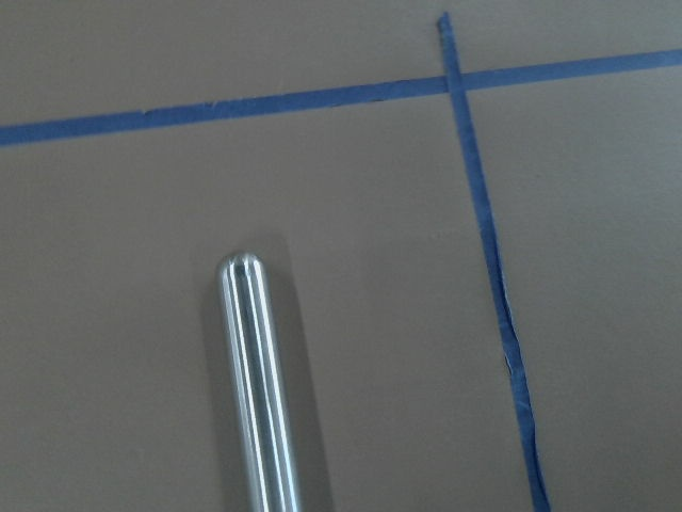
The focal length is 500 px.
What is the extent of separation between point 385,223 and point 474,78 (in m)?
0.098

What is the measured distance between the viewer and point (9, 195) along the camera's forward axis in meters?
0.231

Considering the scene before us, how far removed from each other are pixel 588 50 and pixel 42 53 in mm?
297

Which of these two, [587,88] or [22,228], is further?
[587,88]

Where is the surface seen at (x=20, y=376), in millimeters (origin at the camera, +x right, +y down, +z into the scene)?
(-147, 54, 226)

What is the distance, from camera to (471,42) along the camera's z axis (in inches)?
10.99

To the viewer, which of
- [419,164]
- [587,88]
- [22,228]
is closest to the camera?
[22,228]

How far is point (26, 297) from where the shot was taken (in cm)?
22.9

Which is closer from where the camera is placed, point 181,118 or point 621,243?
point 181,118

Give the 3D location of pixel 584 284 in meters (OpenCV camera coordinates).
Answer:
(0.137, 0.014, 0.280)

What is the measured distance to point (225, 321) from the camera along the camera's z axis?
23.7 cm

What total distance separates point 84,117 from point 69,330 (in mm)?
102

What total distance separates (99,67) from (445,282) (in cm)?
20.5

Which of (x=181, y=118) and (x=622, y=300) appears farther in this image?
(x=622, y=300)

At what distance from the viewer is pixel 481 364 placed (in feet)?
0.871

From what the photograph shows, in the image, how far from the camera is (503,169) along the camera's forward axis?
10.89 inches

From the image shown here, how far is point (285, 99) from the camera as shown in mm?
258

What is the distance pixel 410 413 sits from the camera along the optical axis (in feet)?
0.842

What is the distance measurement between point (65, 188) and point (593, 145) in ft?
0.932

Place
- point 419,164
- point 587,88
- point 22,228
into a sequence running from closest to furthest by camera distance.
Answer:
point 22,228 < point 419,164 < point 587,88

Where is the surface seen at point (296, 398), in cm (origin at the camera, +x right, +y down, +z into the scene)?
(-2.2, 6.9, 24.6)

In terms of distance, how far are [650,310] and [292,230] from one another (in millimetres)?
211

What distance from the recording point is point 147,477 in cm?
23.2
